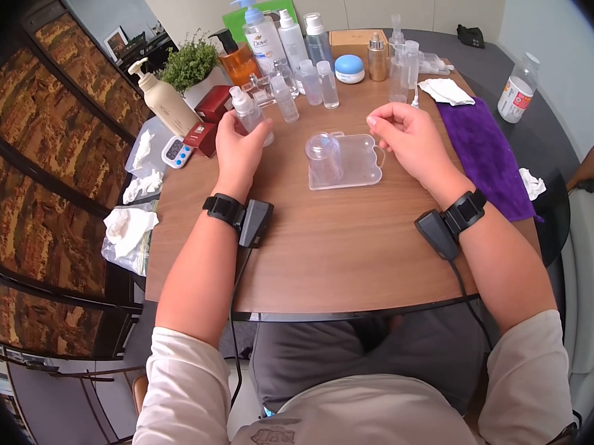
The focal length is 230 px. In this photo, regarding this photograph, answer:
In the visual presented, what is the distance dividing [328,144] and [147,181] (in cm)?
47.2

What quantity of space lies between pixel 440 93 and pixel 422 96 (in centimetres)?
4.5

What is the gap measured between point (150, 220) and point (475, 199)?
1.875 feet

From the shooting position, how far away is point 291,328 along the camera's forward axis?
44.0 centimetres

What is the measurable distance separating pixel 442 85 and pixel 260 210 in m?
0.452

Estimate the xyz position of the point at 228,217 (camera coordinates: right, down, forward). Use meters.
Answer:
(-0.096, -0.007, 0.313)

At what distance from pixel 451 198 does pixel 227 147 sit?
0.318 metres

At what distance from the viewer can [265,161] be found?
1.335 ft

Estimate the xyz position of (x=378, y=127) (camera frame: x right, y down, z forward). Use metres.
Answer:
(0.106, -0.124, 0.267)

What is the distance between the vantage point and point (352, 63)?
1.291 ft

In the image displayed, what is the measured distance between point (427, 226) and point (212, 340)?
32.7 cm

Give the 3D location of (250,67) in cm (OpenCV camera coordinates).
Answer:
(-10.4, -33.7, 40.7)

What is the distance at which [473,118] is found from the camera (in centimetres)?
32.1

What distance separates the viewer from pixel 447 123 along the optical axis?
329 millimetres

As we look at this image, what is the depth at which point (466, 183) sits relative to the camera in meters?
0.221

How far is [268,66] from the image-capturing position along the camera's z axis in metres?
0.411

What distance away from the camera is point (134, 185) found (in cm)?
50.9

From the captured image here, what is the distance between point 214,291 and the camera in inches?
11.17
